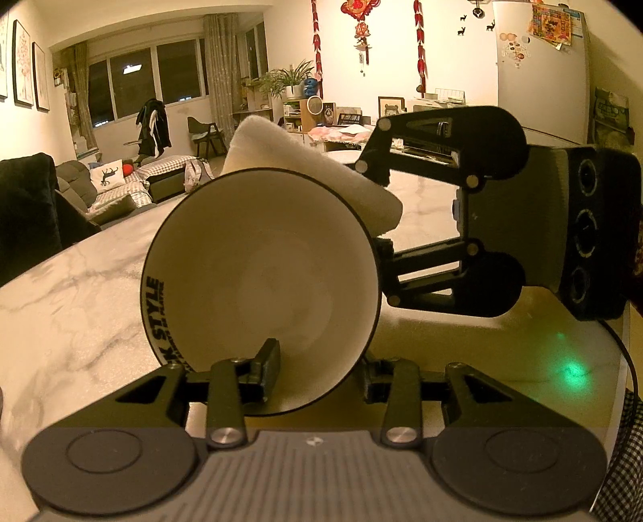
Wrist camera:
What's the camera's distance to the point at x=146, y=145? 323.0 cm
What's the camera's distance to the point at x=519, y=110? 124.0 cm
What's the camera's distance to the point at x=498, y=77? 122.8 cm
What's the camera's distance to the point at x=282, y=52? 340.8 cm
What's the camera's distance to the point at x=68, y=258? 34.0 cm
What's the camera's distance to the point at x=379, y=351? 19.8 cm
